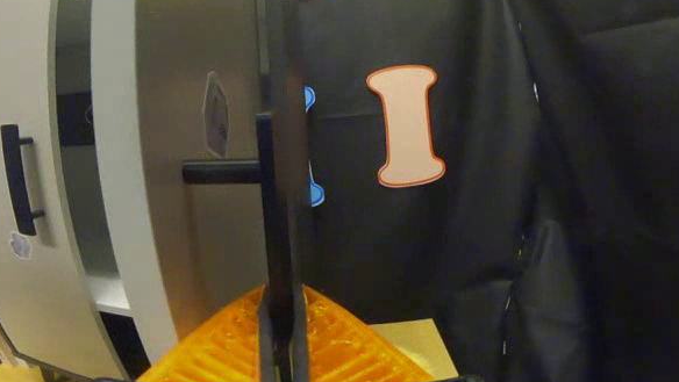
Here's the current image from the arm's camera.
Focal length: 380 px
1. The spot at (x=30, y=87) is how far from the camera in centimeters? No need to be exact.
25 cm
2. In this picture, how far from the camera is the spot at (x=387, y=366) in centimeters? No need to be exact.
9 cm
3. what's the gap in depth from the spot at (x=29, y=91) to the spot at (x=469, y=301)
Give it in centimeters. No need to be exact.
65 cm
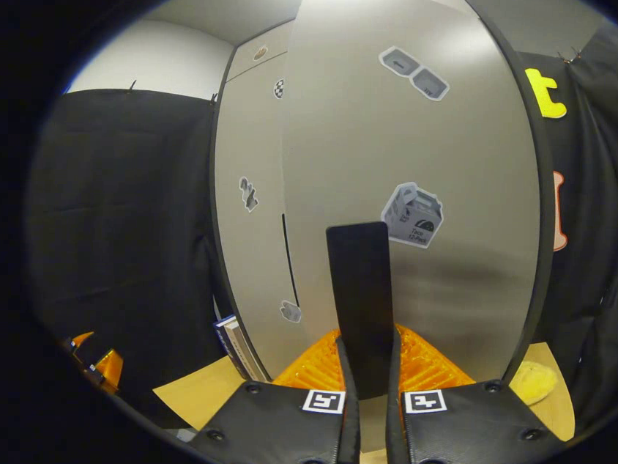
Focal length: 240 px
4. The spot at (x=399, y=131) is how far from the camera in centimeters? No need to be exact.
13 cm
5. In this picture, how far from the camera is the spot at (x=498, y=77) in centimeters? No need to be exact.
9 cm
